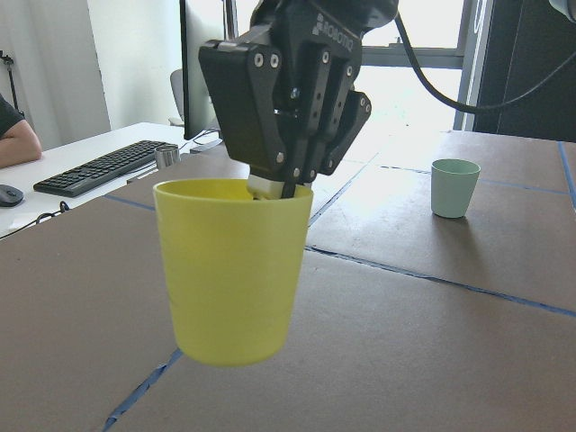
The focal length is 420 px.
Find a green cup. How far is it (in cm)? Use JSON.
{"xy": [454, 175], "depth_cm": 65.1}
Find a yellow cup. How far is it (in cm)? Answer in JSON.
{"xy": [232, 247], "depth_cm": 22.7}
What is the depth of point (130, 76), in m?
2.199
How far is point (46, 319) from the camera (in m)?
0.473
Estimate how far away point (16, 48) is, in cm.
207.4
